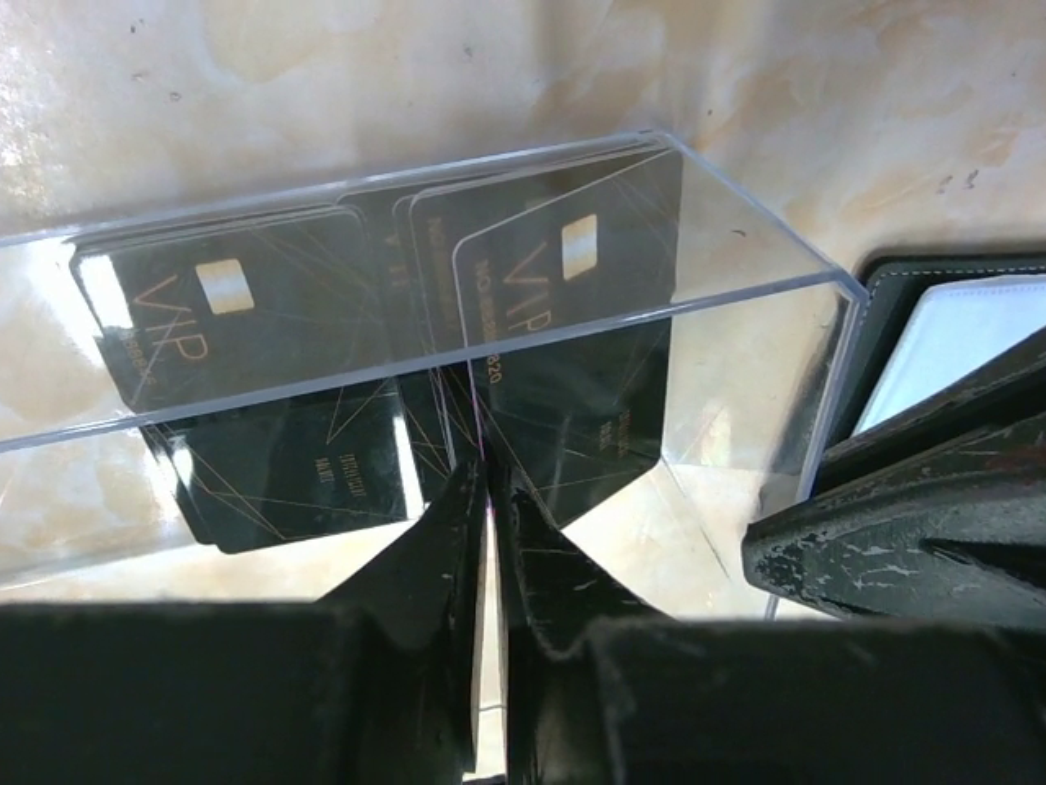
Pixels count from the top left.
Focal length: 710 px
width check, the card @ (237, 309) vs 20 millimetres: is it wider yes
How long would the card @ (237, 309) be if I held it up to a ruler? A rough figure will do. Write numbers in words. fifty-seven millimetres
